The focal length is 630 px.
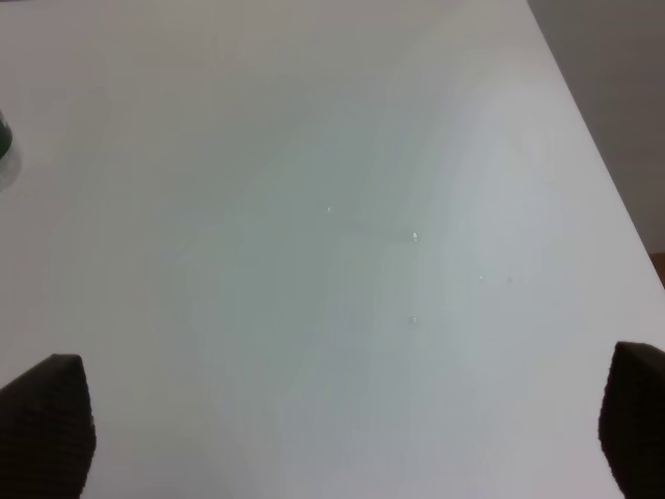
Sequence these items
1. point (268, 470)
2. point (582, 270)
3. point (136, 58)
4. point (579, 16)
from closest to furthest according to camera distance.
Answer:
1. point (268, 470)
2. point (582, 270)
3. point (136, 58)
4. point (579, 16)

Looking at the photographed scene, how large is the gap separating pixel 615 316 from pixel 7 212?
0.393 m

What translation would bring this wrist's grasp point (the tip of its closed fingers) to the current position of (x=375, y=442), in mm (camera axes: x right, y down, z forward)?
(19, 71, 215)

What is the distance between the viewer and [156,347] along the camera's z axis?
0.361 metres

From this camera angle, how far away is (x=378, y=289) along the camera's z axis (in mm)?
397

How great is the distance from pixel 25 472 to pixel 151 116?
1.395ft

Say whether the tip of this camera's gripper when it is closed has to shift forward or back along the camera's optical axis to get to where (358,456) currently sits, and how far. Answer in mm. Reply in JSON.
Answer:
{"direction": "forward", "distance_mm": 209}

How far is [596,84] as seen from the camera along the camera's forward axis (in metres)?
0.772

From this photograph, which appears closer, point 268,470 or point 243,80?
point 268,470

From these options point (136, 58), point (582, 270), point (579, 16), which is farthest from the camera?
point (579, 16)

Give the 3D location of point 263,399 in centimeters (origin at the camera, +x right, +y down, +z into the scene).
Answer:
(-3.9, 8.1, 34.6)

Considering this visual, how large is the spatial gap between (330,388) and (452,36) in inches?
14.66

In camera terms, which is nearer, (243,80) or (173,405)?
(173,405)

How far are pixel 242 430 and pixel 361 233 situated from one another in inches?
6.11

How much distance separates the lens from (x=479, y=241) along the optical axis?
0.428 metres

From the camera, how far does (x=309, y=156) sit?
0.470 m

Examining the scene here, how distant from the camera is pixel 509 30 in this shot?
0.595 m

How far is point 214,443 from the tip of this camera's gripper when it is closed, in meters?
0.229

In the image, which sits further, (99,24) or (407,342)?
(99,24)

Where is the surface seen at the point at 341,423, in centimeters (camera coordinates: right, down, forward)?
(0.3, 9.3, 34.0)

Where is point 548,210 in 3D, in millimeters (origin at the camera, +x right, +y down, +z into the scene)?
(151, -28, 451)

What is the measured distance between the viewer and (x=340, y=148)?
0.478 m

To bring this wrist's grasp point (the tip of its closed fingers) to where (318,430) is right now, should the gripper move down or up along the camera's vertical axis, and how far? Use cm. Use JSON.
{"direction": "down", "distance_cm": 6.6}

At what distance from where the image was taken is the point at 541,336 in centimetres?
38.4

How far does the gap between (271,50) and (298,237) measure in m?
0.213

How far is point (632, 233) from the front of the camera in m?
0.442

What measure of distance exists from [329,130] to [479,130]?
11.8 cm
